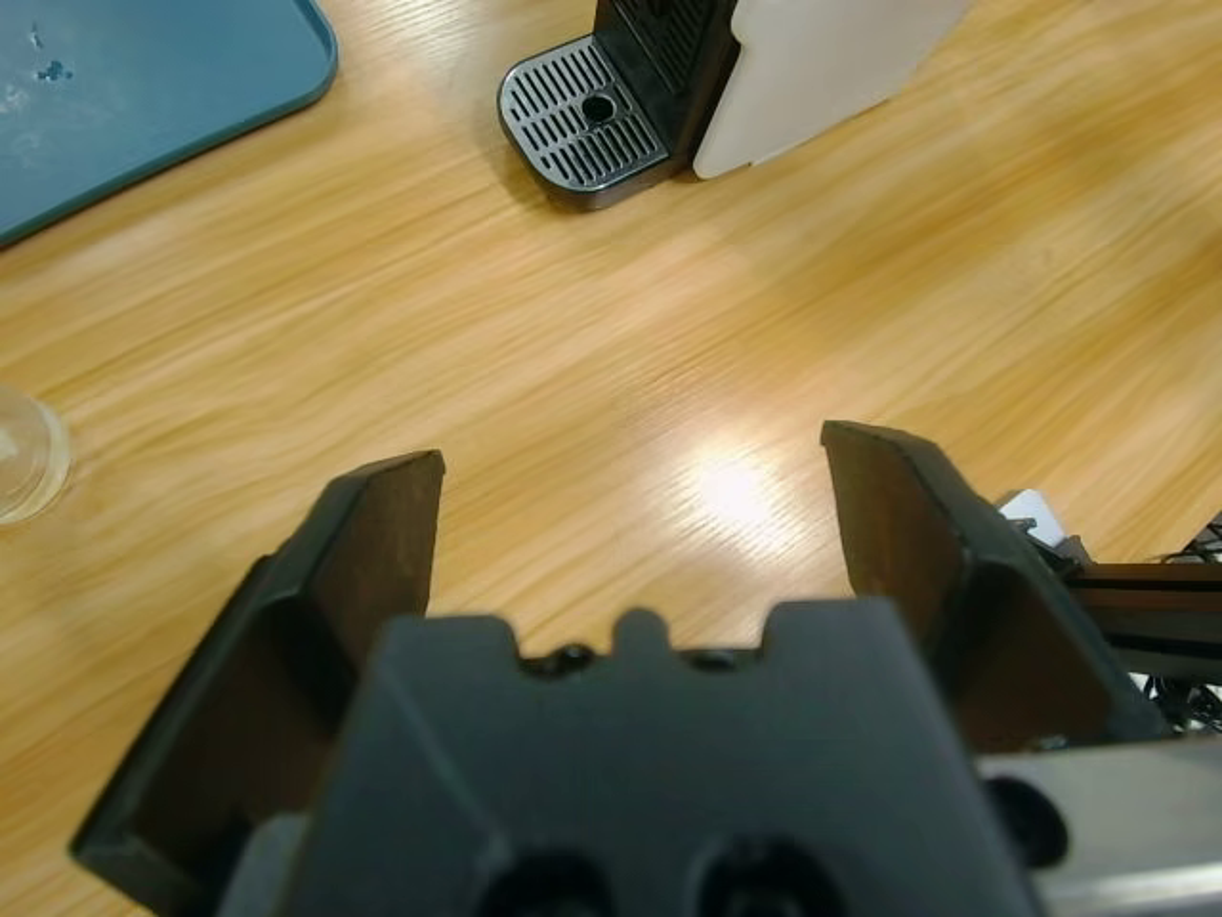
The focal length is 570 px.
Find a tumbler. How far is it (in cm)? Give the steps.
Location: (23, 459)
Edges: (35, 400), (35, 514)
Apparent size = 514 - 400 = 114 px
True size ~ 5.6 cm
Depth = focal length * true size / apparent size = 570 * 5.6 / 114 = 28.0 cm
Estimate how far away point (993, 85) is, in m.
0.412
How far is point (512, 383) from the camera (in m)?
0.317
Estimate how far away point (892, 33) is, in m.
0.304
